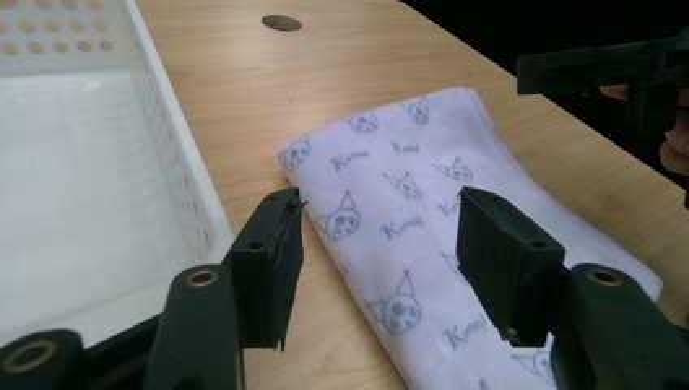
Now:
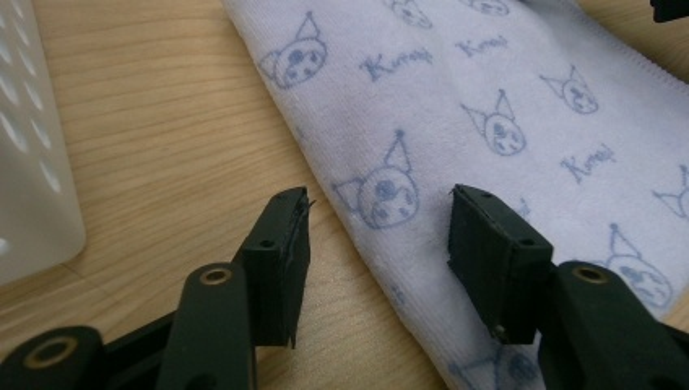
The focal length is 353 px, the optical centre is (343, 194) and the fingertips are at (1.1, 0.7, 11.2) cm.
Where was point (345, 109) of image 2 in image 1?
[373, 257]
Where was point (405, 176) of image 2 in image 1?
[411, 298]
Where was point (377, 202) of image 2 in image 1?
[393, 317]
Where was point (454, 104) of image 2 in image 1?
[437, 254]
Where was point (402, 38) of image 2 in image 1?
[405, 209]
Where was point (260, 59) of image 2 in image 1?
[316, 218]
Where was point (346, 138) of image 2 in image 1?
[374, 275]
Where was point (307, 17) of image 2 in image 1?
[346, 194]
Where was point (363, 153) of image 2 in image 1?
[384, 285]
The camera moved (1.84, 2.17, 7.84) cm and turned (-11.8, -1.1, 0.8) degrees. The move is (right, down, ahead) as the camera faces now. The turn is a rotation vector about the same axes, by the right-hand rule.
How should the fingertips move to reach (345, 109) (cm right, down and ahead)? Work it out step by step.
In image 1: (373, 257)
Lens distortion: small
Corrected for the turn = (373, 257) rotated by (11.8, 1.1, -0.8) degrees = (380, 183)
Parallax in y = 183 - 109 = 74 px
Pixels from centre = 183 - 194 = -11 px
Depth = (focal length * move down - pixels from centre * move ahead) / parallax = (353 * 2.17 - (-11) * 7.84) / 74 = (766.01 - (-86.24)) / 74 = 852.25 / 74 = 11.5 cm
Right of the camera = (x - centre x) * depth / focal length = (345 - 343) * 11.5 / 353 = 0.1 cm
Down from the camera = (y - centre y) * depth / focal length = (109 - 194) * 11.5 / 353 = -2.8 cm
From the fingertips = (right, down, depth) - fingertips = (0.1, -2.8, 11.5) - (1.1, 0.7, 11.2) = (-1.0, -3.5, 0.3) cm
Is that point where the fingertips would close? no
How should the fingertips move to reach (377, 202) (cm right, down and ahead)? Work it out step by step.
In image 1: (393, 317)
Lens distortion: small
Corrected for the turn = (393, 317) rotated by (11.8, 1.1, -0.8) degrees = (399, 239)
Parallax in y = 239 - 202 = 37 px
Pixels from centre = 239 - 194 = 45 px
Depth = (focal length * move down - pixels from centre * move ahead) / parallax = (353 * 2.17 - 45 * 7.84) / 37 = (766.01 - 352.8) / 37 = 413.21 / 37 = 11.2 cm
Right of the camera = (x - centre x) * depth / focal length = (377 - 343) * 11.2 / 353 = 1.1 cm
Down from the camera = (y - centre y) * depth / focal length = (202 - 194) * 11.2 / 353 = 0.3 cm
From the fingertips = (right, down, depth) - fingertips = (1.1, 0.3, 11.2) - (1.1, 0.7, 11.2) = (0.0, -0.4, 0.0) cm
Is that point where the fingertips would close? yes
